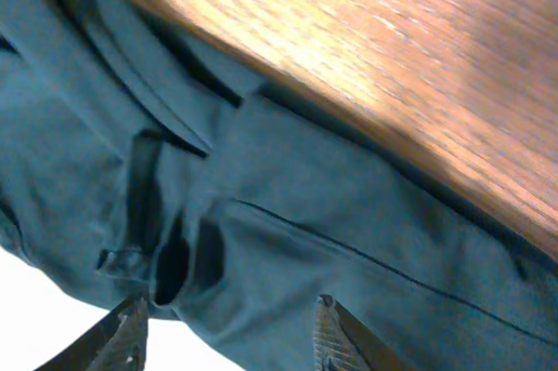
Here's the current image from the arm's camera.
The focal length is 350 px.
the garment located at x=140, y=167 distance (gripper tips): 12.7 cm
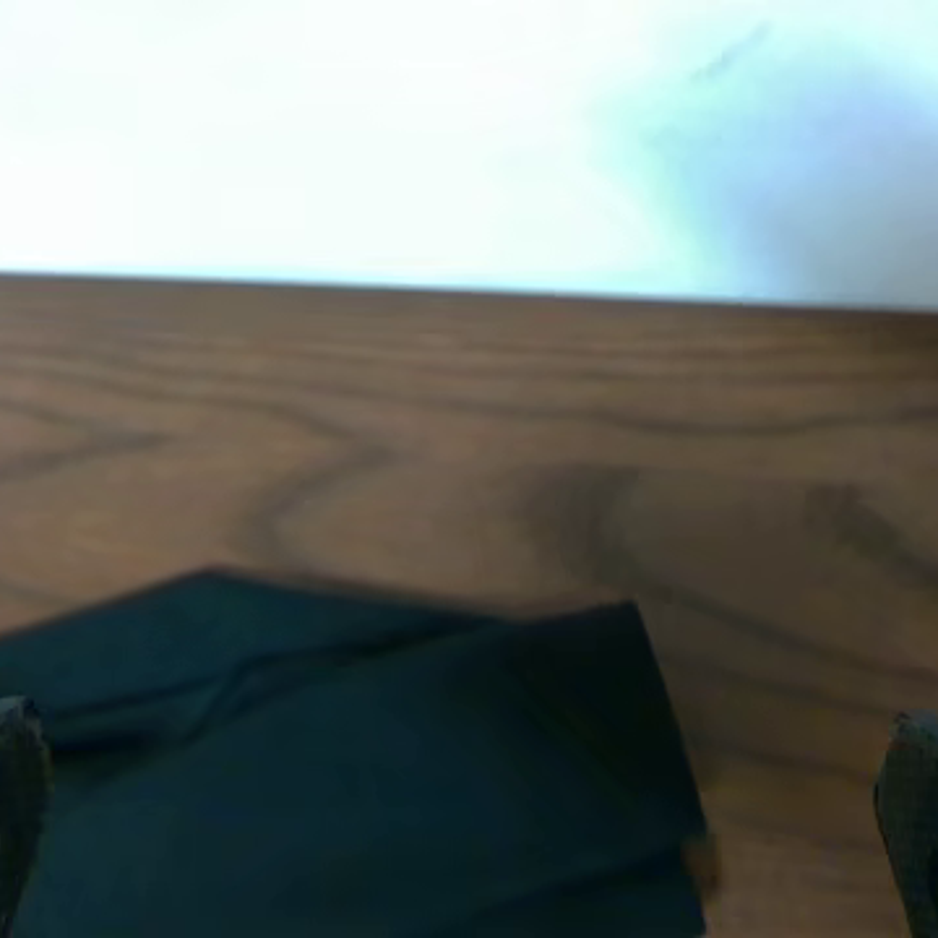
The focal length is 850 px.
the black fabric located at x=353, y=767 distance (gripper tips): 13.3 cm
